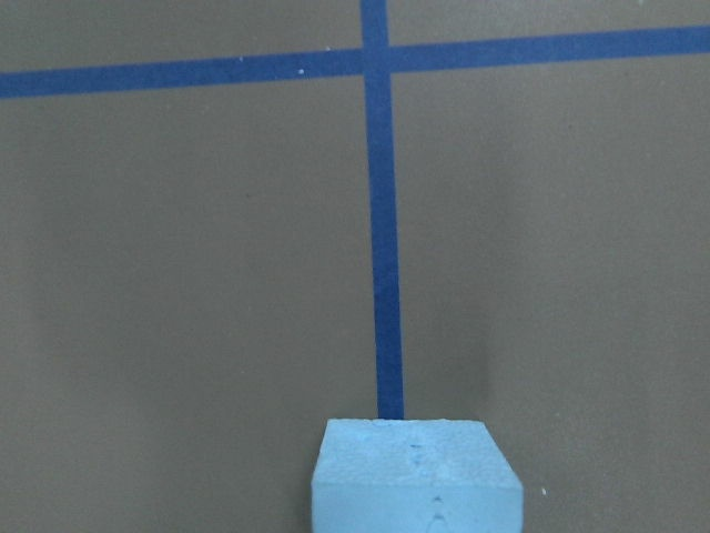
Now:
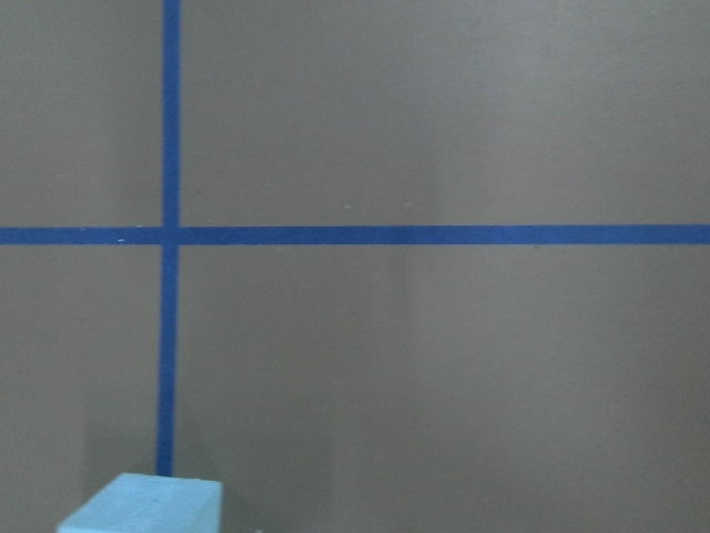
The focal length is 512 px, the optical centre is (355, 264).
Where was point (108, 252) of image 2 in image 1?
[282, 92]
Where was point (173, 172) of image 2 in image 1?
out of view
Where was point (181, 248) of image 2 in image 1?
[393, 77]
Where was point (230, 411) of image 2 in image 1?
[483, 312]
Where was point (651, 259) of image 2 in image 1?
out of view
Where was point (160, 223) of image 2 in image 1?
[359, 43]
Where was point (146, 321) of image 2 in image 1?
[348, 190]
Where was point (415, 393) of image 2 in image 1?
out of view
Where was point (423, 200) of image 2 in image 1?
out of view
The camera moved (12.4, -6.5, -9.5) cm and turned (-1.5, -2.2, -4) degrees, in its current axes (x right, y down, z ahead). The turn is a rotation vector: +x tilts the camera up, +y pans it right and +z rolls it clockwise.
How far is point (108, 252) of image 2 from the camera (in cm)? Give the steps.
In image 1: (282, 92)
Lens distortion: small
Without the rotation = (282, 92) rotated by (1.5, 2.2, 4) degrees = (314, 74)
Parallax in x = 314 - 108 = 206 px
Pixels from centre = 314 - 355 = -41 px
Depth = (focal length × move right - pixels from centre × move ahead) / parallax = (512 × 12.4 - (-41) × (-9.5)) / 206 = (6348.8 - 389.5) / 206 = 5959.3 / 206 = 28.9 cm
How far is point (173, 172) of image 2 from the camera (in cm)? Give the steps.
In image 1: out of view, so can't triangulate
Depth ≈ 28.4 cm
